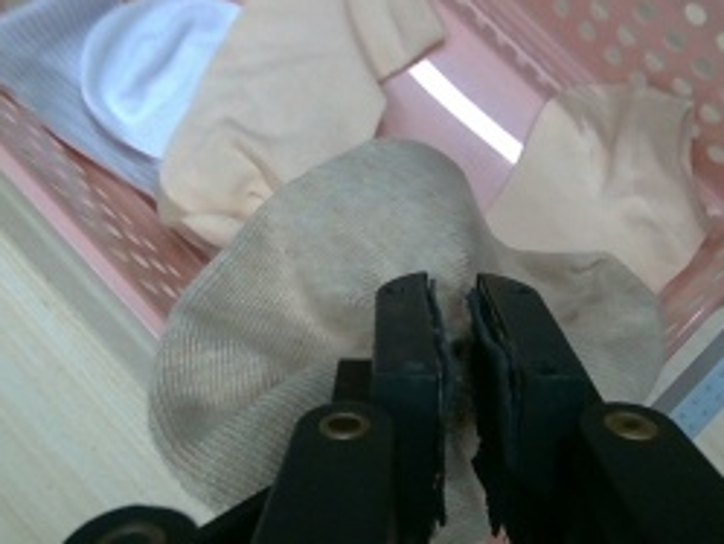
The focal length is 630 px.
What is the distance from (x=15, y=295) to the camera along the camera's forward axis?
0.28 meters

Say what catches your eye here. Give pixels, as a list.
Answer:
- beige sock (338, 289)

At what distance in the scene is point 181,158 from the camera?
0.26 metres

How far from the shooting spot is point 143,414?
0.27 m

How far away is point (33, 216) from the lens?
287 mm

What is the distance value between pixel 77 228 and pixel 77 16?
0.411 ft

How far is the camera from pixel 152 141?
274 mm

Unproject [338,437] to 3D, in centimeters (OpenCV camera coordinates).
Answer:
(-0.2, 1.8, 7.0)

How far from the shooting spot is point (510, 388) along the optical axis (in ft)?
0.26

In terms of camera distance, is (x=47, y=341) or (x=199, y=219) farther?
(x=47, y=341)

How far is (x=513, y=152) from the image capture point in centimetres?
27.9

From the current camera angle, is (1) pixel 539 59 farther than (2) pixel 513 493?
Yes

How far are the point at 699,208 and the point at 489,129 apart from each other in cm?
9.5

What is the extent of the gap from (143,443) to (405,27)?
0.21 m

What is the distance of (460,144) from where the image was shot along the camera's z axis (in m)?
0.28

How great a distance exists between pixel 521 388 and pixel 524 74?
23.9cm

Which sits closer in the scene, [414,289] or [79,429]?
[414,289]

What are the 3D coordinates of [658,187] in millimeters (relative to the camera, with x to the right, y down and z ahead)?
(125, -35, 259)
